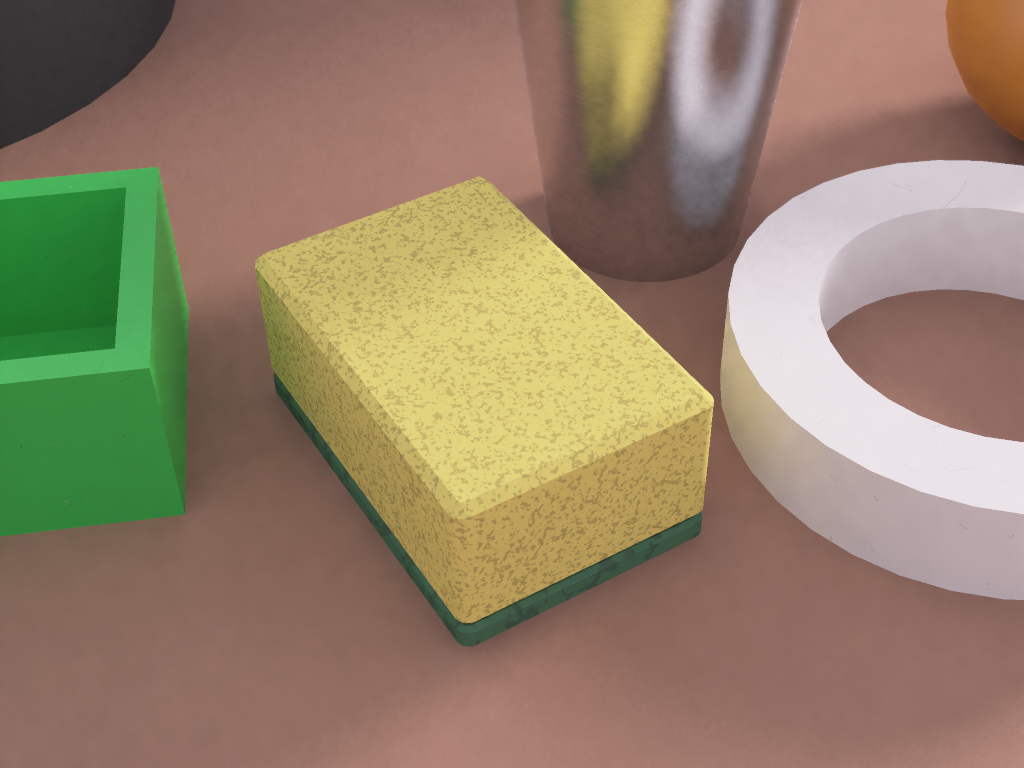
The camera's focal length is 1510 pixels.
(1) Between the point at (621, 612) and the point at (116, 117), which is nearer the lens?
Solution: the point at (621, 612)
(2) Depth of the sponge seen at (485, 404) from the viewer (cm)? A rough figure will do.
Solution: 28 centimeters
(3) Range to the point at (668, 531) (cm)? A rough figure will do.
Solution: 30 centimeters
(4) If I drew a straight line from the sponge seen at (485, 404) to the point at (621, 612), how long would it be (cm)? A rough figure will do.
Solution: 5 centimeters
